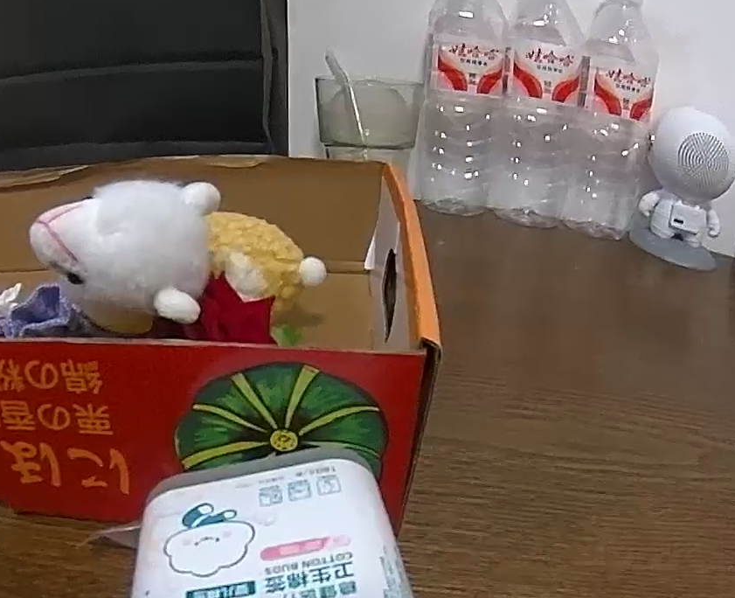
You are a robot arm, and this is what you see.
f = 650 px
Operator: Looking at this photo, what's the depth of the point at (640,569)? (in centimeters)
Robot: 19.6 cm
Operator: The point at (476,478) closer than 50 cm to the lens? (Y/N)
Robot: Y
Operator: Which is further off, the point at (60,4) or the point at (159,248)?
Robot: The point at (60,4)
Operator: Which one is deeper in the image, the point at (428,482) or the point at (142,448)?
Robot: The point at (428,482)
Operator: Is the point at (391,337) out past 35 cm from the camera? (Y/N)
Robot: N
